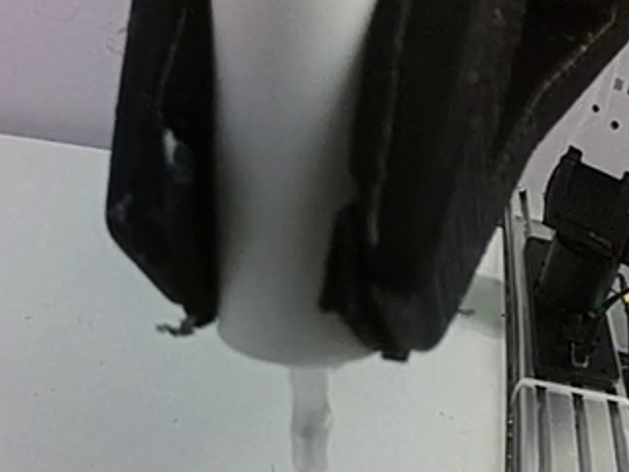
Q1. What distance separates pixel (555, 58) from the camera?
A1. 7.2 centimetres.

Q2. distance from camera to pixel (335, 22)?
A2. 4.5 centimetres.

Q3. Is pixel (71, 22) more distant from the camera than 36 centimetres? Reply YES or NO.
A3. YES.

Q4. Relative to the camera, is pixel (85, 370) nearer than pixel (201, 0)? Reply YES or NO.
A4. NO.

